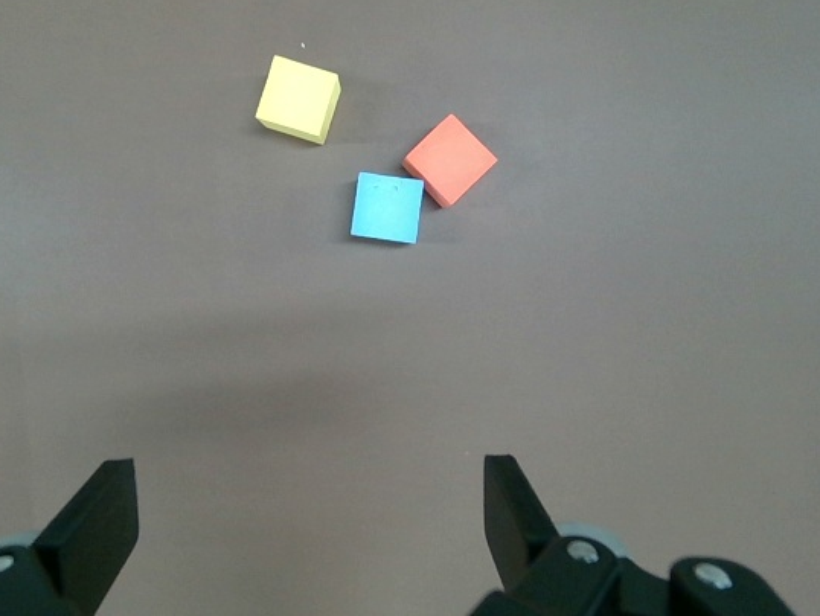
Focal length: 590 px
Input: Please work out how wide the light blue block at (387, 200) is.
Output: Approximately 5.9cm.
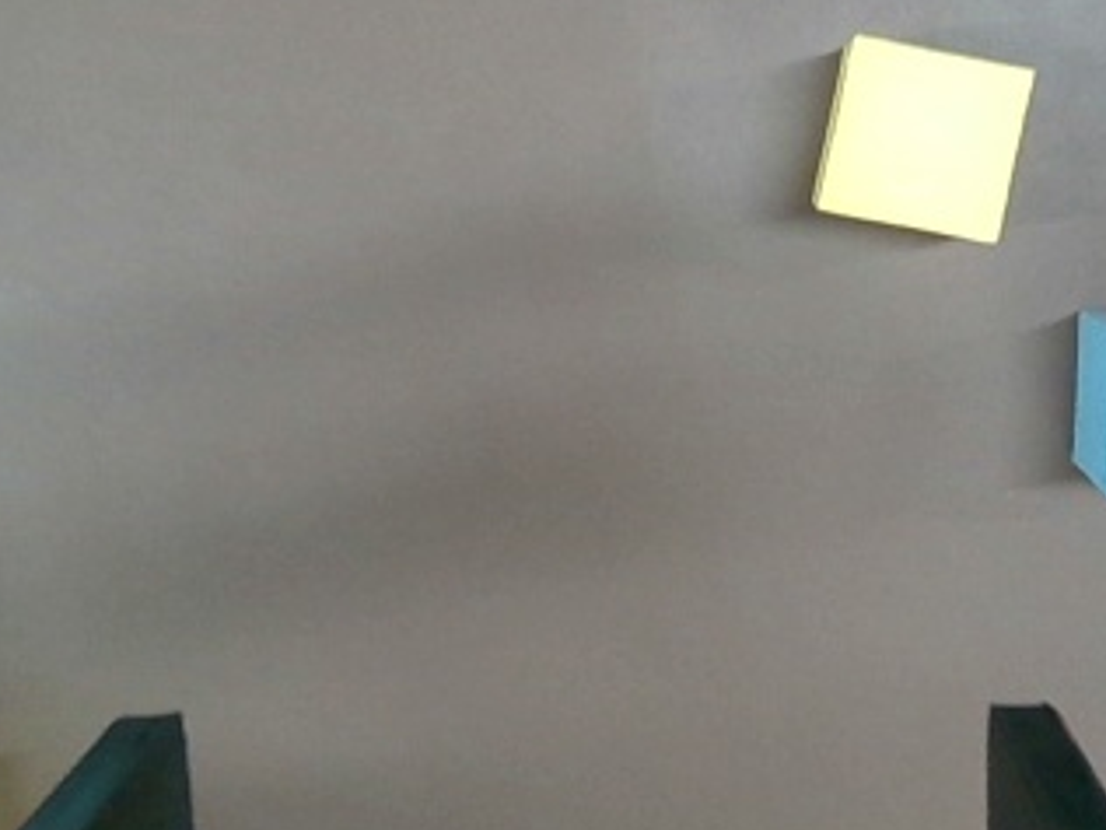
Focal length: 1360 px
Input: Please work out how wide the yellow block at (925, 127) is.
Output: Approximately 6.3cm.
